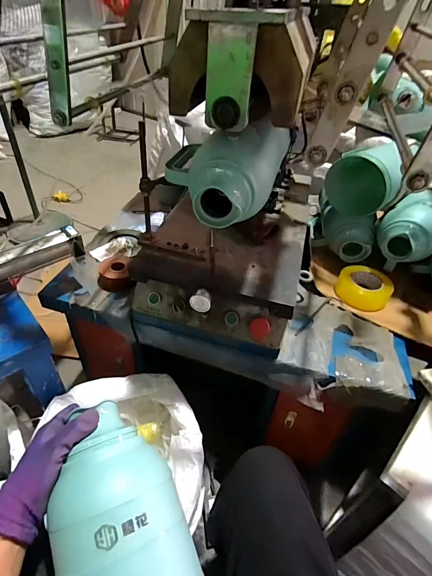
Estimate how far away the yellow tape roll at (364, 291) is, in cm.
86.3
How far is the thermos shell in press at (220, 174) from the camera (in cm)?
59.0
